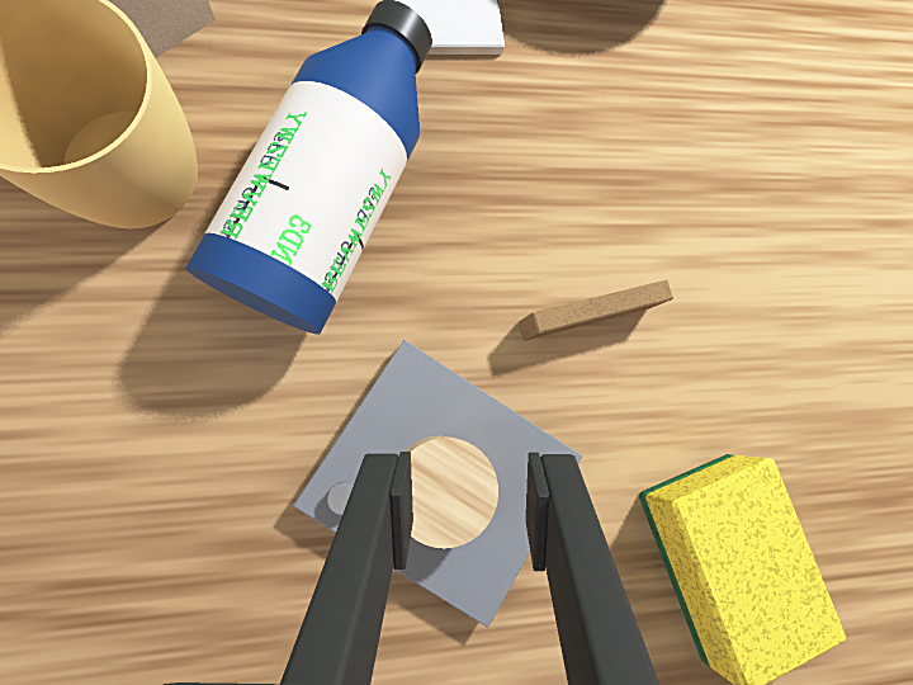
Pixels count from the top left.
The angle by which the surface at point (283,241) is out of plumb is 77°.
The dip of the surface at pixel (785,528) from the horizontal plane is 0°.
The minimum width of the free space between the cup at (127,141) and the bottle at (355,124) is 2.3 cm.
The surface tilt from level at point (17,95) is 86°.
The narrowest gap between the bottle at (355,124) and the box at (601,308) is 8.0 cm.
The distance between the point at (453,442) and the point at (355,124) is 13.1 cm.
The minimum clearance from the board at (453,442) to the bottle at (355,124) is 3.2 cm.
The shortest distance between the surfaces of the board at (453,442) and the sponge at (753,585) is 3.9 cm.
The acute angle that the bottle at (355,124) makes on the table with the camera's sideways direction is 66°.
